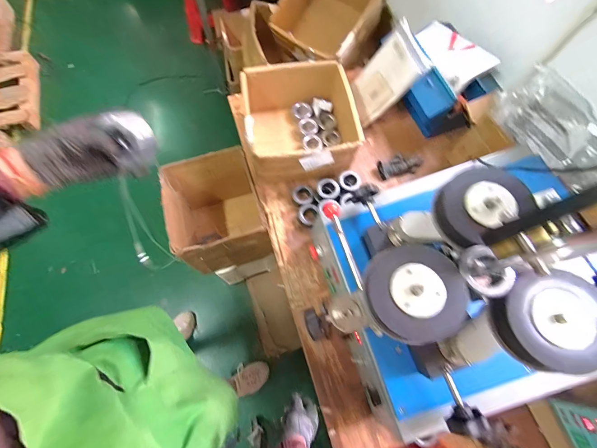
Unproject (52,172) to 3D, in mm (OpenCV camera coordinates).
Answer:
(-315, -66, 348)

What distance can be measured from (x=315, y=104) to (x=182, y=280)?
1131 millimetres

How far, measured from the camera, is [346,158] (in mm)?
811

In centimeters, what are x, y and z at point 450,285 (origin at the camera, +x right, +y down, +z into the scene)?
(21.7, 8.8, 38.9)

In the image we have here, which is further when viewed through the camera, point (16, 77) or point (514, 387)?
point (16, 77)

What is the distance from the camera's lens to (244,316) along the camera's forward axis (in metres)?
1.407

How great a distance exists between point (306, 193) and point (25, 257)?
1.358m

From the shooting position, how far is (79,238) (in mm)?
1324

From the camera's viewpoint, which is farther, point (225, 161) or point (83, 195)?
point (83, 195)

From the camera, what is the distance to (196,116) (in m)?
1.992

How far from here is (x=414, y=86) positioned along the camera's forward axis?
33.27 inches

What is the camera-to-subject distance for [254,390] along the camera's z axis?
122.2 centimetres

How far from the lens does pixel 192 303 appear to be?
144.8cm

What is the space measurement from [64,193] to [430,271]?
1510mm

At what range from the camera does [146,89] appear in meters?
1.934

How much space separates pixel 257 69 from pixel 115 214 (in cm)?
101.8

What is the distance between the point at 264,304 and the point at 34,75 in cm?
213.0

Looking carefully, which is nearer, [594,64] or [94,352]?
[94,352]

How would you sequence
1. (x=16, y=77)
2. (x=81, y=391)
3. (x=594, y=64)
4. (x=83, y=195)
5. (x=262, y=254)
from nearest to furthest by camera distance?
(x=81, y=391)
(x=594, y=64)
(x=262, y=254)
(x=83, y=195)
(x=16, y=77)

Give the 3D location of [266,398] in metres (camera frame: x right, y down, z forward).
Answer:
(-0.151, 0.819, 1.274)

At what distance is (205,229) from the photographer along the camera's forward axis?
116.1 cm

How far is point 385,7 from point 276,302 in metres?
1.401

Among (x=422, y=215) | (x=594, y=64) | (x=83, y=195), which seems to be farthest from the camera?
(x=83, y=195)
